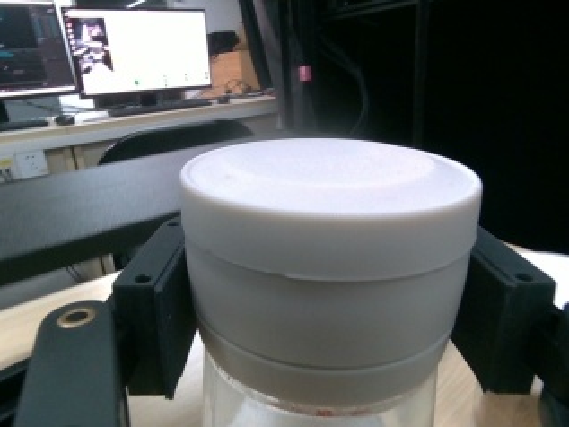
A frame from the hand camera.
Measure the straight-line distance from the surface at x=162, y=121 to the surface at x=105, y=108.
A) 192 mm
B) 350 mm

B

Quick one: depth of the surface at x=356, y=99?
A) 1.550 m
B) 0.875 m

A

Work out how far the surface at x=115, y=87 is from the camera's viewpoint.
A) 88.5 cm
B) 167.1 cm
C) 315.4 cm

B

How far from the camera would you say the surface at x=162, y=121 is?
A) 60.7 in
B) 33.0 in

A

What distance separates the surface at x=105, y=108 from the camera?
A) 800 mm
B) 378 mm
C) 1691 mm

C

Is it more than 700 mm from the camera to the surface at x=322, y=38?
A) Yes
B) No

A

